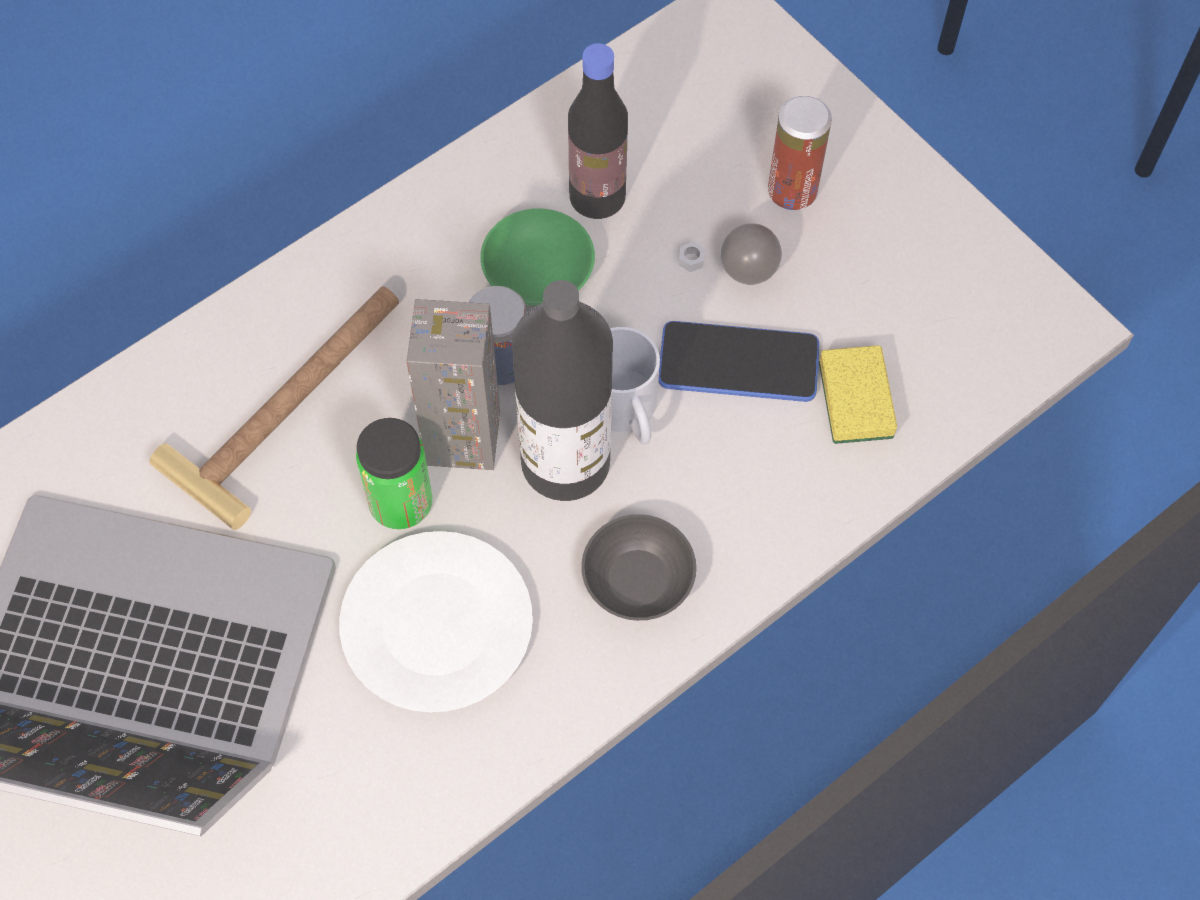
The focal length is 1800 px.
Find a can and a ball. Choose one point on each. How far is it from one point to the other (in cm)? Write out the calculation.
Can: at (799, 152), depth ≈ 181.3 cm
Ball: at (751, 254), depth ≈ 181.7 cm
Offset across the image ≈ 11.3 cm
Depth offset = 181.7 - 181.3 = 0.4 cm
Straight-line distance = √(offset across the image² + depth offset²) = √(11.3² + 0.4²) = 11.3 cm
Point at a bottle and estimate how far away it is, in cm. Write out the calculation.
Position in the image: (563, 394)
Edge pixels: (515, 390), (611, 390)
Size in pixels = 611 - 515 = 96 px
Real size ≈ 8.5 cm
Depth = focal length · real size / size in pixels = 1800 · 8.5 / 96 = 159.4 cm
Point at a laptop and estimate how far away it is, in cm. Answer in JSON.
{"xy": [148, 662], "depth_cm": 166.8}
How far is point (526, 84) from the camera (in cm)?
293.3
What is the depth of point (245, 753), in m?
1.630
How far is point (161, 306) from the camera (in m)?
2.742
